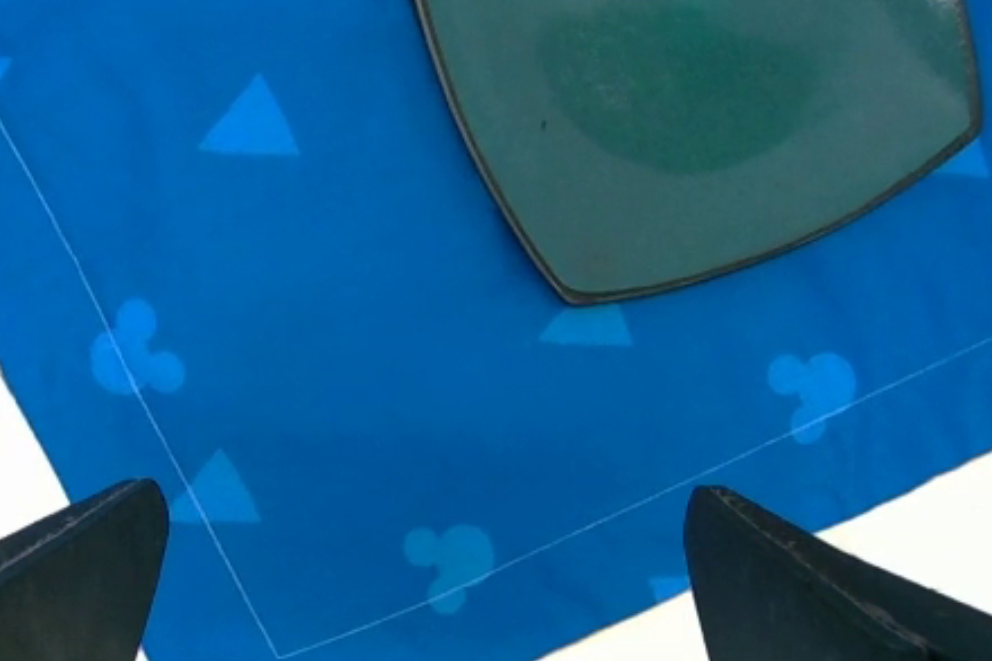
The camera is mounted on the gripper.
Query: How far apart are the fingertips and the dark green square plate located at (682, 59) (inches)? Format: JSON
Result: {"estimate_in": 9.0}
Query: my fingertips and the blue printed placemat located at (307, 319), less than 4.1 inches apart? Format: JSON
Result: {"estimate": false}
